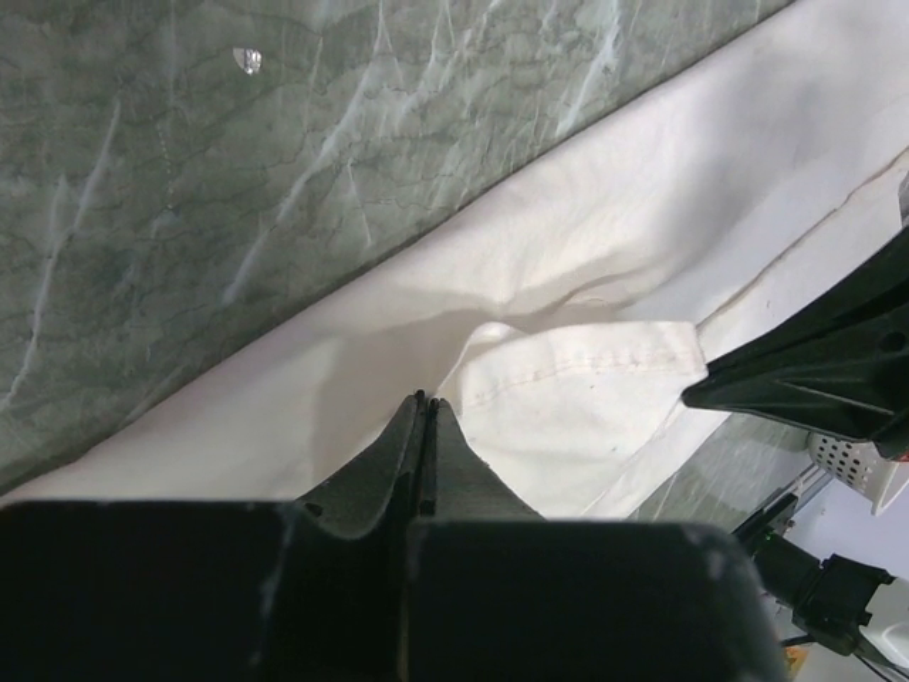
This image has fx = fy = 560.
From the fingertips, the distance to the white cloth at (531, 306) comes to 4 inches.
